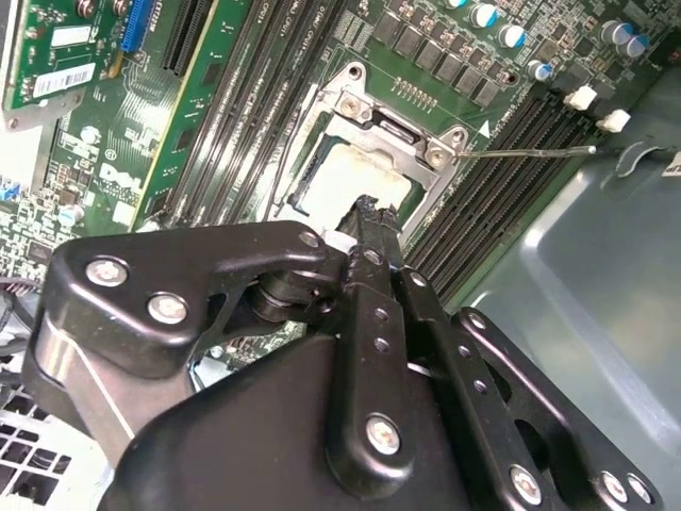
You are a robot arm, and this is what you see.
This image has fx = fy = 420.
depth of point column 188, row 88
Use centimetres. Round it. About 16 centimetres.
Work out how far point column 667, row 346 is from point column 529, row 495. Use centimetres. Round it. It's about 11 centimetres.
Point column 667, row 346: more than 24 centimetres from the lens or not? No.
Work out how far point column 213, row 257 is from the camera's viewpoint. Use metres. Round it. Close to 0.09 metres.
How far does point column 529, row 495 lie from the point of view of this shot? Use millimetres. The camera is 63 millimetres from point column 529, row 495.
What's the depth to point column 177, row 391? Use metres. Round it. I'd say 0.07 metres.
